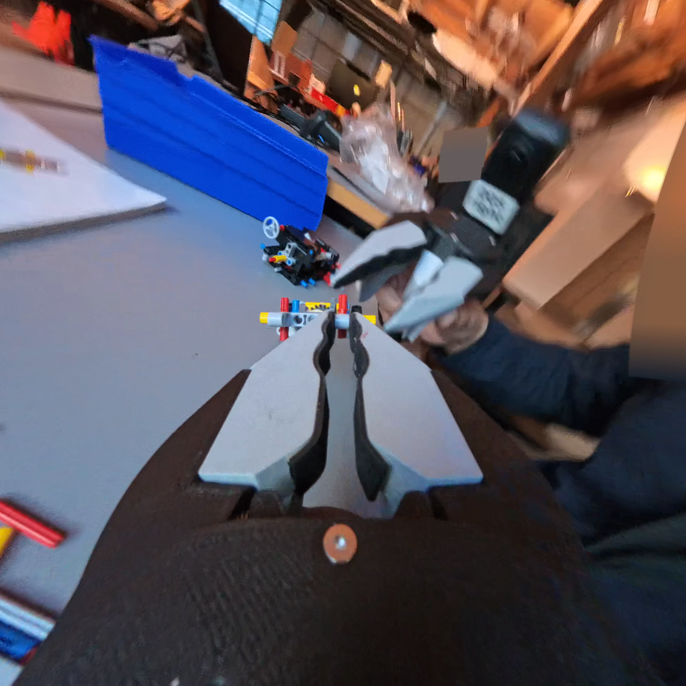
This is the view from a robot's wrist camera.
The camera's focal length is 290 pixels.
### For this image, determine the depth of the small black brick assembly @ column 298, row 256. Round it.
0.34 m

### checking depth order, the blue bin @ column 208, row 148 or the point at column 234, row 118 nearer the camera?
the blue bin @ column 208, row 148

### Of the point at column 259, row 10 and the point at column 116, row 451, which lies nearer to the camera?
the point at column 116, row 451

### Where along the depth axis is the point at column 141, row 195, counting from the camera? Round it.
0.31 m

### How far is the point at column 308, row 78 from me, looking through this camera? Round it.
3.50 m

### Would you say the point at column 555, row 366 or the point at column 64, row 281 is farther from the camera?
the point at column 555, row 366

### Based on this photo, what's the distance between the small black brick assembly @ column 298, row 256 and the blue bin @ column 208, row 148? Round it.
0.19 m

